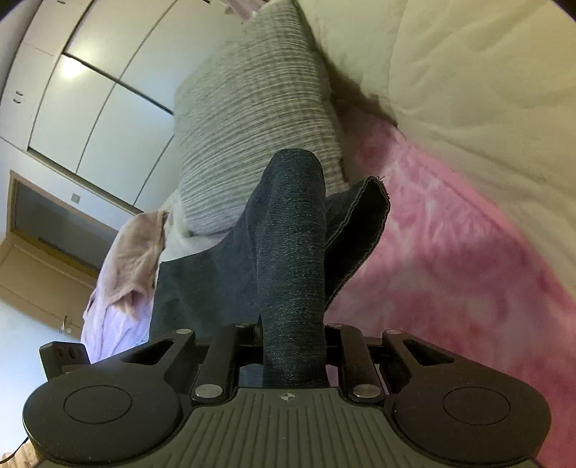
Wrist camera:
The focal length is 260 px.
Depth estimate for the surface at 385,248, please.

around 24.3 cm

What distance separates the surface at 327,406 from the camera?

around 5.4 cm

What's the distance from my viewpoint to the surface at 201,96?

around 40.3 cm

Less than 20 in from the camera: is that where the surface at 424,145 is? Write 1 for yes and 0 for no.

1

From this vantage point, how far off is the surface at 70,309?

around 179.4 cm

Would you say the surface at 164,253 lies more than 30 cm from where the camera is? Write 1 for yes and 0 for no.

1

